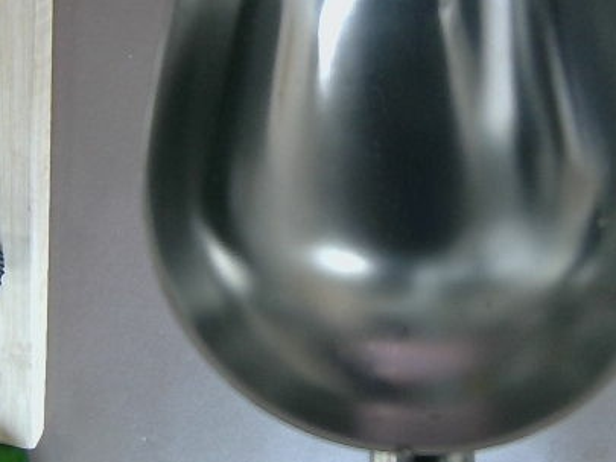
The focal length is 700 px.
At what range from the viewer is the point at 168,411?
457mm

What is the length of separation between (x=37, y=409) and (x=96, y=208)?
0.498 ft

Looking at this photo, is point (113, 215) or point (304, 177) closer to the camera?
point (304, 177)

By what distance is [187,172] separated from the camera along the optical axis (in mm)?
171

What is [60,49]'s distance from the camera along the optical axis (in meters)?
0.323

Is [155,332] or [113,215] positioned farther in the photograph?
[155,332]

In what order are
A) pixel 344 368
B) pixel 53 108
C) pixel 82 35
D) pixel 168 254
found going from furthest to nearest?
1. pixel 53 108
2. pixel 82 35
3. pixel 168 254
4. pixel 344 368

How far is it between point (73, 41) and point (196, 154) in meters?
0.182

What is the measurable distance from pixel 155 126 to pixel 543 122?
0.099m

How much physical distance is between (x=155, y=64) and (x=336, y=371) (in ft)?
0.726

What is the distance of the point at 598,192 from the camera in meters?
0.166

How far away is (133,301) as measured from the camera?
0.407 meters

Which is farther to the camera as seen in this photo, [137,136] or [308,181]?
[137,136]

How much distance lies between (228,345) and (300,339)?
0.018 meters

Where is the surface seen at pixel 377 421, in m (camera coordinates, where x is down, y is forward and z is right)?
(0.036, 0.135, 0.013)

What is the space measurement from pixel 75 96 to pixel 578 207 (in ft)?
0.832

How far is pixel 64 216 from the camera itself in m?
0.377

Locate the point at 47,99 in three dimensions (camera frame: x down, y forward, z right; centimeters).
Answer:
(-6.1, 33.2, -12.0)

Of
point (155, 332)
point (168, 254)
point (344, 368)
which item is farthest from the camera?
point (155, 332)

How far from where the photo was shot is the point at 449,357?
14.4 centimetres

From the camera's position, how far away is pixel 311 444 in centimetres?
46.4

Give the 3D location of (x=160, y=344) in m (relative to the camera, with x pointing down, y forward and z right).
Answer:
(0.066, 0.424, -0.086)

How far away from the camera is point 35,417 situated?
0.449m
